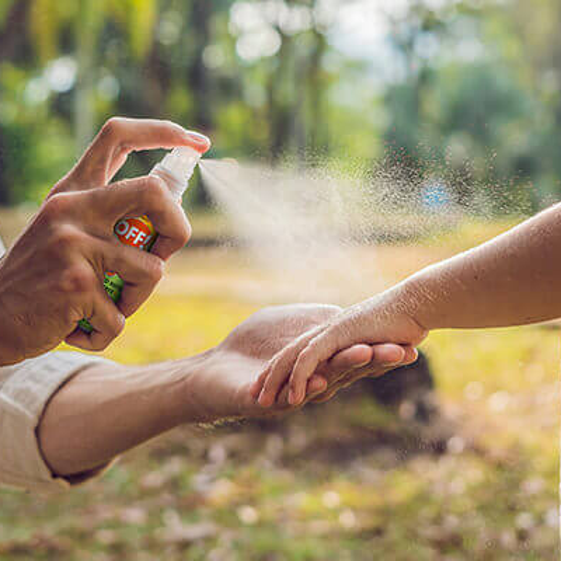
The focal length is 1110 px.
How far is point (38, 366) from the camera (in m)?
0.932
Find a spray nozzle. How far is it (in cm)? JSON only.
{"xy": [178, 169], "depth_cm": 72.7}
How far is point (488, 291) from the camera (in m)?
0.700
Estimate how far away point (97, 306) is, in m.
0.684
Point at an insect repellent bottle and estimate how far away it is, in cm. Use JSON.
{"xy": [142, 225], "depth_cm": 68.5}
